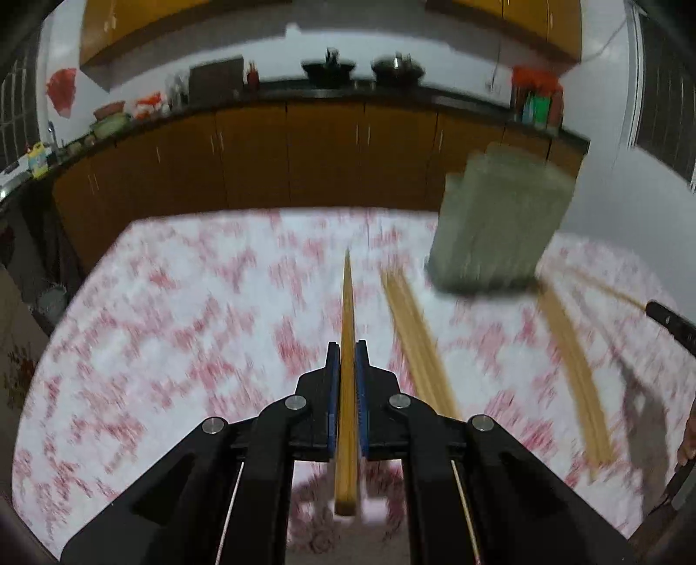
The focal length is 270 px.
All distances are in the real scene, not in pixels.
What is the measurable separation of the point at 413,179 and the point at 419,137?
24.5 cm

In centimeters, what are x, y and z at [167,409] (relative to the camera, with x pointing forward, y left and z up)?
(15.7, 14.0, -9.9)

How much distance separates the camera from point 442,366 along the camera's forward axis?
20.5 centimetres

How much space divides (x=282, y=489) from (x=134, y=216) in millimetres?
2025

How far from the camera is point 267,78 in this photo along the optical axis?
4.496 feet

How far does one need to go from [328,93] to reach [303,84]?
550 mm

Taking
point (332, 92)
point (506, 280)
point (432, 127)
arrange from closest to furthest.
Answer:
point (506, 280)
point (332, 92)
point (432, 127)

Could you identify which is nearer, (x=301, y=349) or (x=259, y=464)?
(x=259, y=464)

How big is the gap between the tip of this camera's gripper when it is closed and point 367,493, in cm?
10.0

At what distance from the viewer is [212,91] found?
1328mm

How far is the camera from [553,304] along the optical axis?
0.264 metres

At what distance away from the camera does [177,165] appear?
121.5cm

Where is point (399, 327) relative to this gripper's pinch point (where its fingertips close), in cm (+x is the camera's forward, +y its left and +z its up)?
(10.3, -4.7, -0.5)

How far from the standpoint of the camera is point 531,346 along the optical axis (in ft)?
0.717

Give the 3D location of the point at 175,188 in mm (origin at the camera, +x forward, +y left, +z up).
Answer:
(1309, 1040, 565)

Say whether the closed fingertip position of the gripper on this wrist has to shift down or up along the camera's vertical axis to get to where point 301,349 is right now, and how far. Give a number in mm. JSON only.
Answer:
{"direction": "down", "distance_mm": 20}

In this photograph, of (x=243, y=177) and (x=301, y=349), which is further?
(x=243, y=177)

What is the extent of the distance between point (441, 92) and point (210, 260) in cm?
195.1

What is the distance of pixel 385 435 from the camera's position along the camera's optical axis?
0.067 m

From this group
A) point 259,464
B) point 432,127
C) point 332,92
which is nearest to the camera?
point 259,464

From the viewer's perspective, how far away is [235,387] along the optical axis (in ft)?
0.598

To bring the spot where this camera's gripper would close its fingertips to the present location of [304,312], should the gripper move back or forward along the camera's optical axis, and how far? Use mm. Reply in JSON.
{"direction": "forward", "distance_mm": 113}

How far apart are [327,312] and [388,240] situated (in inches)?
5.61

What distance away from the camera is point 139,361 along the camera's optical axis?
0.599 feet

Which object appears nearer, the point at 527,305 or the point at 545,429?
the point at 545,429

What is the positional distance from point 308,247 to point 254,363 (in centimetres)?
16.3

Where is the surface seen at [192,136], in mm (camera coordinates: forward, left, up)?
(1118, 840, 792)
